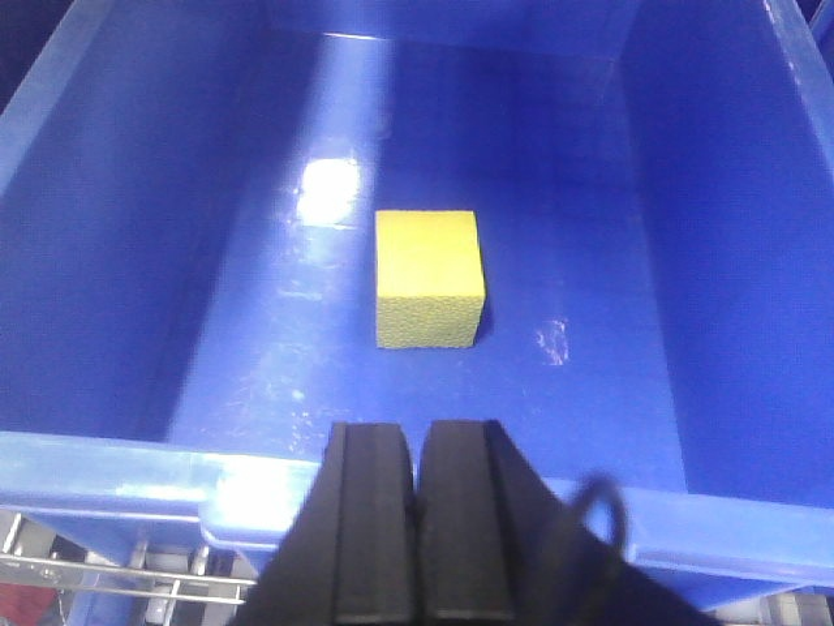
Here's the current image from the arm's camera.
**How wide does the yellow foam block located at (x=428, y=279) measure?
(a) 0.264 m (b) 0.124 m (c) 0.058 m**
(c)

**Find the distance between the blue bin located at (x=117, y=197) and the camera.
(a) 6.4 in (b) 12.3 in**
(b)

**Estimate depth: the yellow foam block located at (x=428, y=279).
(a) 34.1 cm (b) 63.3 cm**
(a)

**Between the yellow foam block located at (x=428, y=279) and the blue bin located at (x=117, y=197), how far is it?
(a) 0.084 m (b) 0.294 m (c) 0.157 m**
(c)

